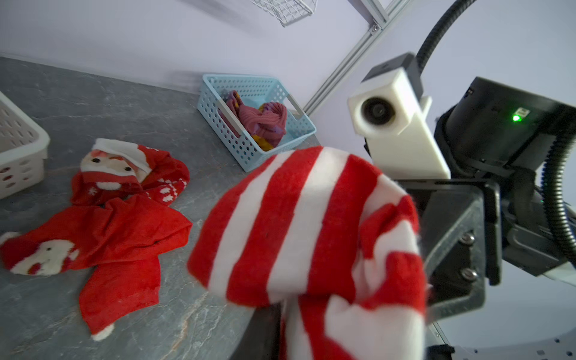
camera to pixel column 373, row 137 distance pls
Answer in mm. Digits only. 114
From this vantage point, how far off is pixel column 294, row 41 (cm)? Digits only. 57.5
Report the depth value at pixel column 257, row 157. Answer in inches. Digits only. 17.0
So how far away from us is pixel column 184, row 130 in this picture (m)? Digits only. 0.428
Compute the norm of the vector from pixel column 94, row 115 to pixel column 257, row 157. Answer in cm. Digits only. 27.7
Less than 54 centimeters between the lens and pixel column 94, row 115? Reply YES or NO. YES
